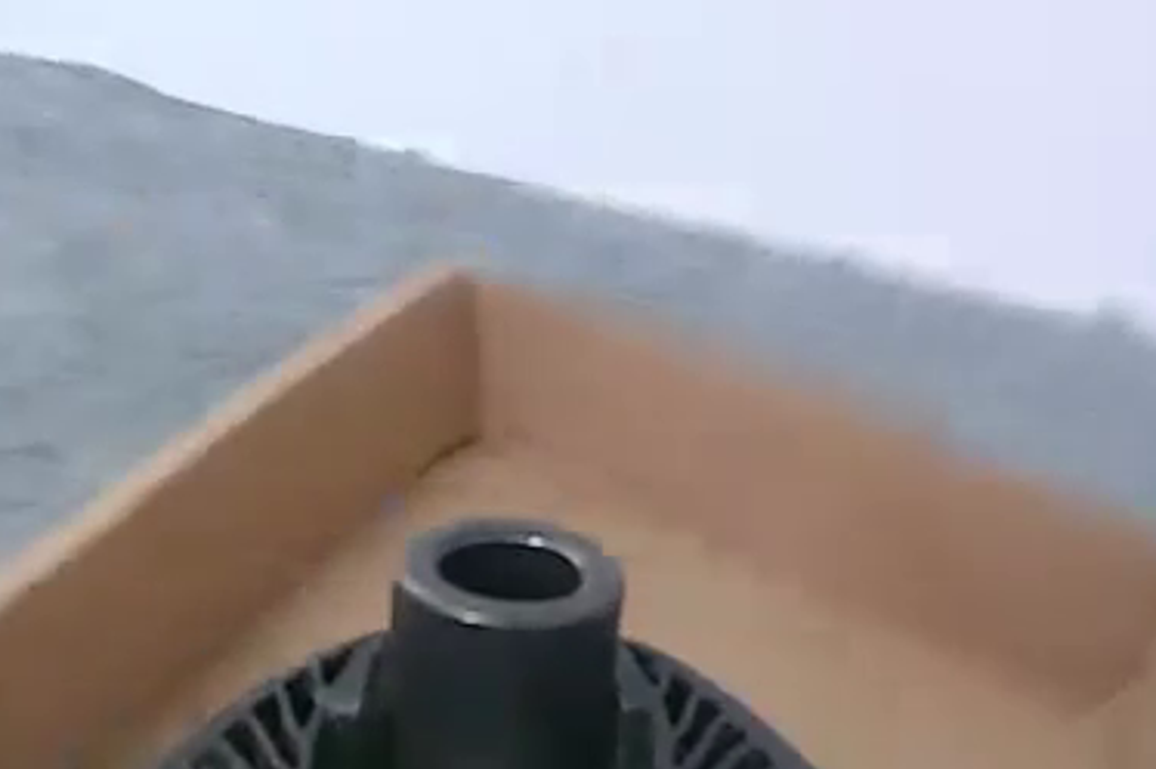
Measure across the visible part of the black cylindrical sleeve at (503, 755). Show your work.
Physical size ≈ 1.9 cm
Endpoints: (374, 752), (615, 758)
Apparent size = √((615 − 374)² + (758 − 752)²) = 241 px
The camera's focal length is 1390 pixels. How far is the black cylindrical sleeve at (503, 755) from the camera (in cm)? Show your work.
Depth = focal length × physical size ÷ apparent size = 1390 × 1.9 ÷ 241 = 11.0 cm
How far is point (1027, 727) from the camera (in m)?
0.25
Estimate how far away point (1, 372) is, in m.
0.30
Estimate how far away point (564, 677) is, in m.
0.11
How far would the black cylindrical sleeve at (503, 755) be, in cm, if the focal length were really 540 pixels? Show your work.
Depth = focal length × physical size ÷ apparent size = 540 × 1.9 ÷ 241 = 4.3 cm
